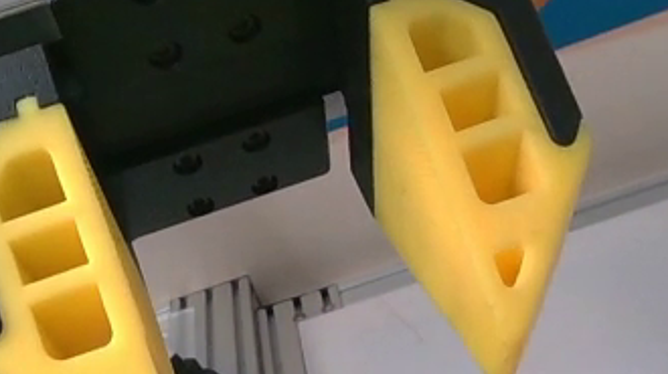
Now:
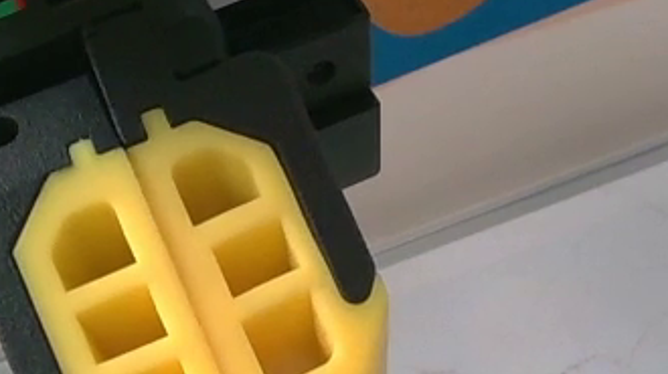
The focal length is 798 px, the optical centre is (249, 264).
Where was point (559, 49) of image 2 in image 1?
[605, 68]
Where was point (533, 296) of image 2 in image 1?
[571, 316]
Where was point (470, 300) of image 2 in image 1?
hidden
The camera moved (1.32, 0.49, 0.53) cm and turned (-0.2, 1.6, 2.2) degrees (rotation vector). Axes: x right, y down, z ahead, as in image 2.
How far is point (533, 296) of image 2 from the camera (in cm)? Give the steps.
Match in image 1: (571, 316)
Lens distortion: small
Corrected for the turn = (571, 316) rotated by (0.2, -1.6, -2.2) degrees = (547, 301)
Shift in x = 547 - 533 = 14 px
Pixels from centre = 547 - 249 = 298 px
Depth = (focal length * move right - pixels from centre * move ahead) / shift = (798 * 1.32 - 298 * 0.53) / 14 = (1053.36 - 157.94) / 14 = 895.42 / 14 = 64.0 cm
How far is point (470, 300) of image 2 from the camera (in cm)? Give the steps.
Match in image 1: hidden, so can't triangulate
Depth ≈ 66.6 cm
